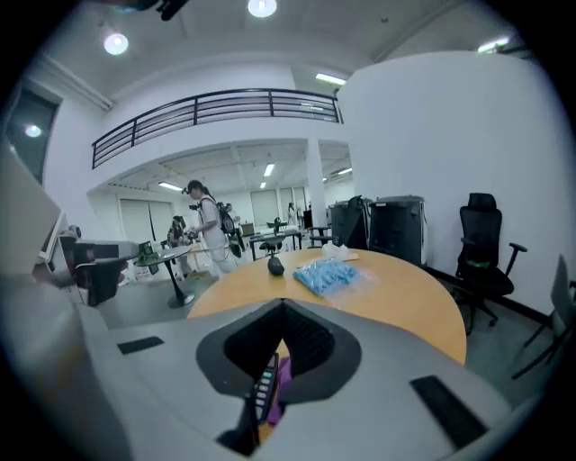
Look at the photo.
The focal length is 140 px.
Depth order question: does point (301, 293) come after point (361, 174) going away from the camera? (yes/no) no
Tell me: point (361, 179) or point (246, 133), which is nearer the camera? Reply in plain English. In the depth comparison of point (361, 179) and point (246, 133), the closer one is point (246, 133).
Give me the depth of point (290, 154). (Unit: m) Reply in plain English. The image puts point (290, 154) at a depth of 3.50 m.
Point (242, 149) vs point (206, 134): is the first one farther from the camera? (yes/no) yes
Give me the direct distance from point (242, 149) to point (246, 133). (Unit: m) Reply in plain English. Measured in 3D, the distance from point (242, 149) to point (246, 133) is 0.86 m.
dist point (301, 293) to point (206, 134)? (Unit: m) Reply in plain English. Point (206, 134) lies at a distance from point (301, 293) of about 2.74 m.
What's the straight distance from point (361, 179) over to point (290, 154)? (Unit: m) Reply in plain English. As the crow flies, point (361, 179) to point (290, 154) is 2.12 m.
